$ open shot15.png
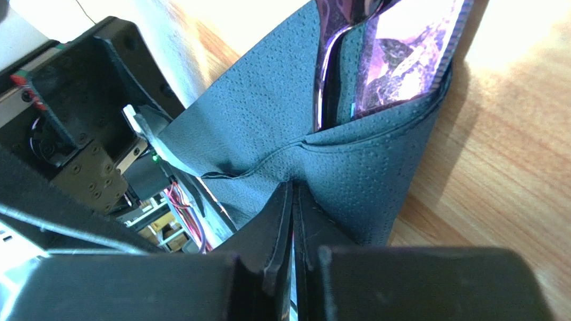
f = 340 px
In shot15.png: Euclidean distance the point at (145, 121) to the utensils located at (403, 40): 18.0 cm
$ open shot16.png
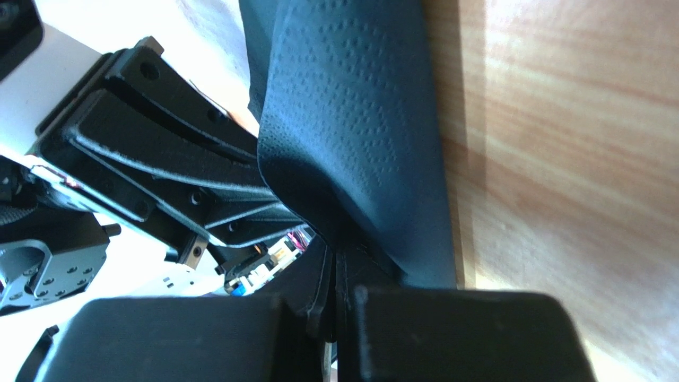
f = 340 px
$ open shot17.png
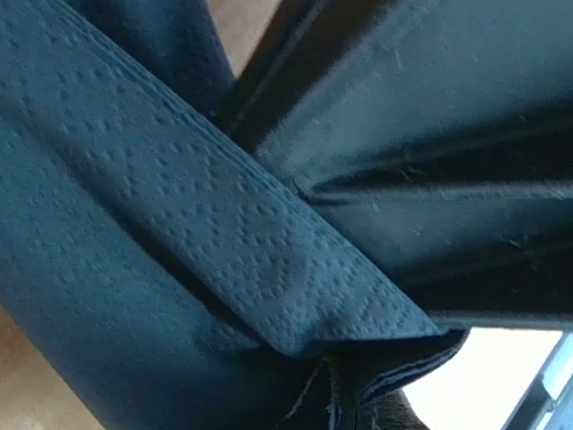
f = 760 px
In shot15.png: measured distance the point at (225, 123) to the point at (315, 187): 5.7 cm
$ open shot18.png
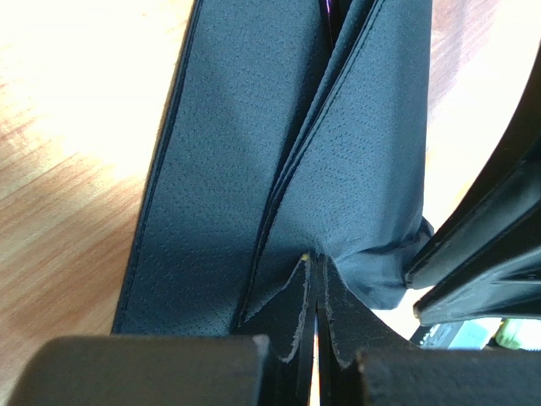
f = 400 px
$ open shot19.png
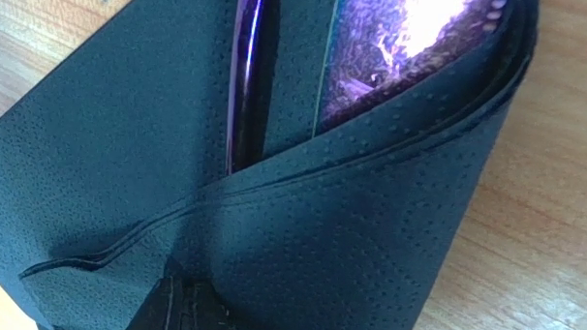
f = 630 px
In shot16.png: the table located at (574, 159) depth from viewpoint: 5.5 cm
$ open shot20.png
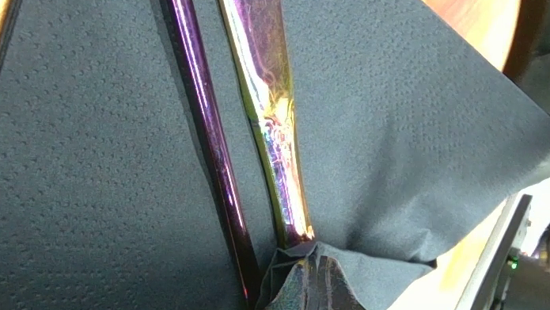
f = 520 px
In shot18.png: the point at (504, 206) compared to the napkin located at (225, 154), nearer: the napkin located at (225, 154)
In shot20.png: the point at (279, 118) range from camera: 12.7 cm
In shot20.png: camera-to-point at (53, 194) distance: 8.6 cm
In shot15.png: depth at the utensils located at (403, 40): 6.4 cm
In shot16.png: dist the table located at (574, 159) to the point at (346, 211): 8.0 cm
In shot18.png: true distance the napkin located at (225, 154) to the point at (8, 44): 4.9 cm
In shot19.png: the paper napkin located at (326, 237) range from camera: 10.9 cm
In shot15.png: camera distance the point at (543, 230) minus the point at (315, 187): -5.2 cm
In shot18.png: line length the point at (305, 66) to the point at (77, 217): 6.7 cm
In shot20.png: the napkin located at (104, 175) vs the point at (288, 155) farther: the point at (288, 155)
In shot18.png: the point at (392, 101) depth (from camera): 13.6 cm
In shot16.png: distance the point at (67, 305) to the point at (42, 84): 20.4 cm
